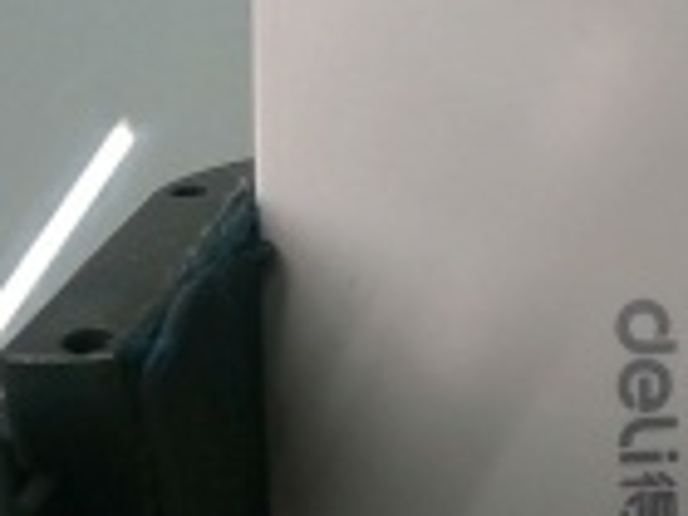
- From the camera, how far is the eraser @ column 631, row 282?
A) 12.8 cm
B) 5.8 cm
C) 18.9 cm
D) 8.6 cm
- D
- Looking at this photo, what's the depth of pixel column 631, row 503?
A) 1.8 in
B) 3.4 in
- B
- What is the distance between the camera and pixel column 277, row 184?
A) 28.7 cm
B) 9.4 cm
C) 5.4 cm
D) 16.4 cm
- B
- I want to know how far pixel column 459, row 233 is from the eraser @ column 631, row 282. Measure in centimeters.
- 1.5 cm
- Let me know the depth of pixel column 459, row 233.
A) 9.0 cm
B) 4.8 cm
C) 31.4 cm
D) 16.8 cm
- A
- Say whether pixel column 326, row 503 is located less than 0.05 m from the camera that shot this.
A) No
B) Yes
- A
